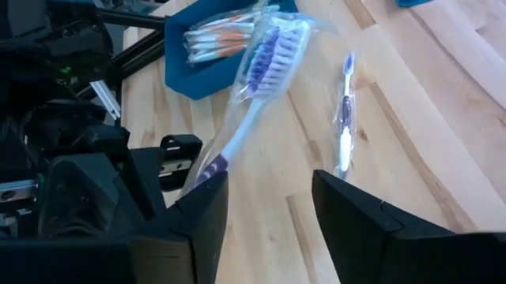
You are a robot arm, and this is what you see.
Query: With 0.1 metres more along my pointing direction, would I still be short of the toothbrush @ (345, 114)? (Y/N)
Result: Y
